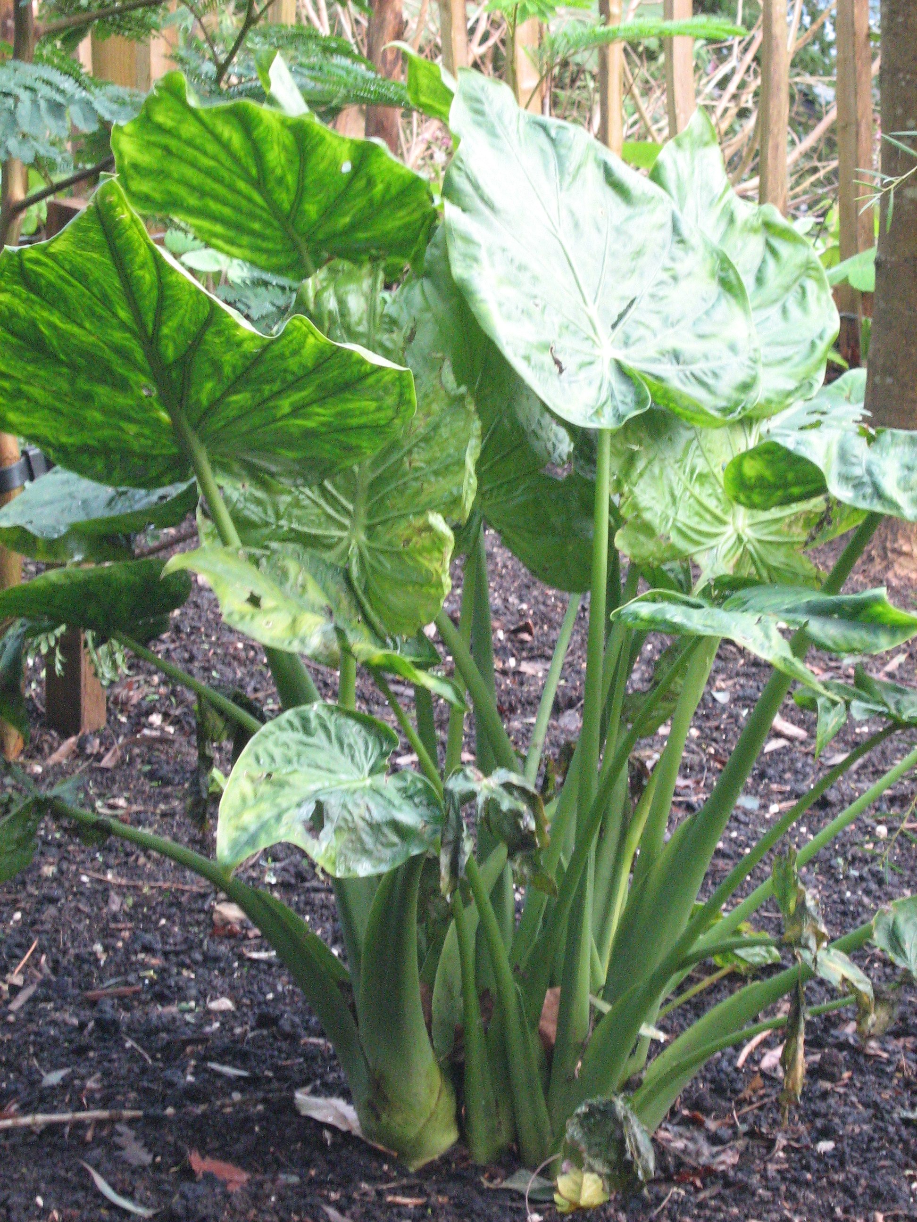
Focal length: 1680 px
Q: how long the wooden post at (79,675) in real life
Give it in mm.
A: around 1093 millimeters
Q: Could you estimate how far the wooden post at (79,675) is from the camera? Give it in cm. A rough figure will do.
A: around 262 centimeters
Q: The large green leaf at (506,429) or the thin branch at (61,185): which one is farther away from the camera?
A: the thin branch
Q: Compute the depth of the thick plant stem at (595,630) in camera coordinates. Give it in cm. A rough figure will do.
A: around 162 centimeters
